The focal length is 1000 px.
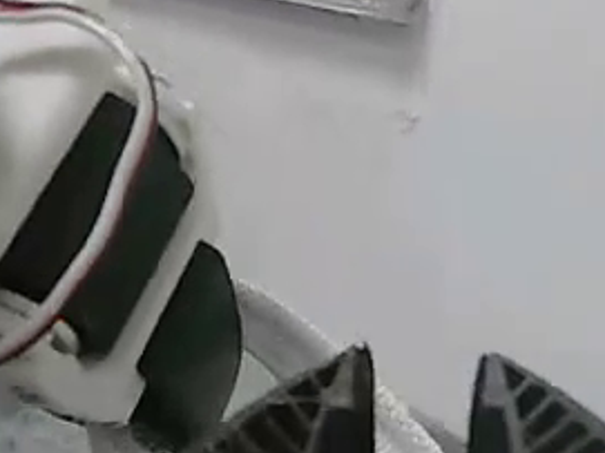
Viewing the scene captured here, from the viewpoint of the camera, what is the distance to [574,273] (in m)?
0.637

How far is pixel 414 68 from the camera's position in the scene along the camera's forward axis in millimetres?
746

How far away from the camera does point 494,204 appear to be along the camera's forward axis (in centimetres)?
69.0

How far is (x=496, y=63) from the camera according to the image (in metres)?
0.679

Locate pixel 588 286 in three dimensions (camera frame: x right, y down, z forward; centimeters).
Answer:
(18.2, 4.0, 62.9)

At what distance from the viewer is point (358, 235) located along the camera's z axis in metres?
0.809

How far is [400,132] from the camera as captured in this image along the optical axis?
76.2cm

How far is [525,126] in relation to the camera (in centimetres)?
66.2

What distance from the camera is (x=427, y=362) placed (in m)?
0.751

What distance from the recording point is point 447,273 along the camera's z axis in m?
0.729
